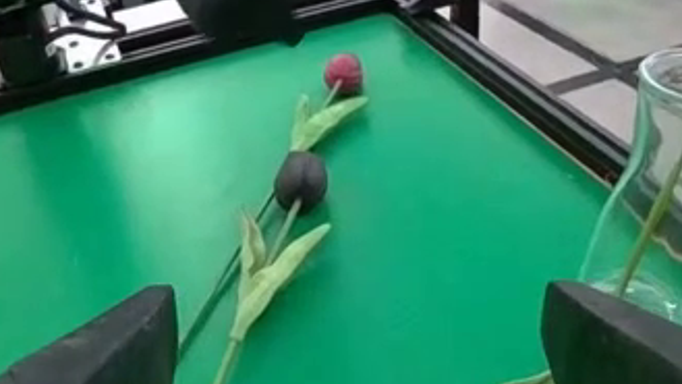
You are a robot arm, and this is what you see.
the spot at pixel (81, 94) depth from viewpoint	0.620 m.
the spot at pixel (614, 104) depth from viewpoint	2.259 m.
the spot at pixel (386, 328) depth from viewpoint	0.369 m.
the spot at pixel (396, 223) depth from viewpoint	0.439 m.
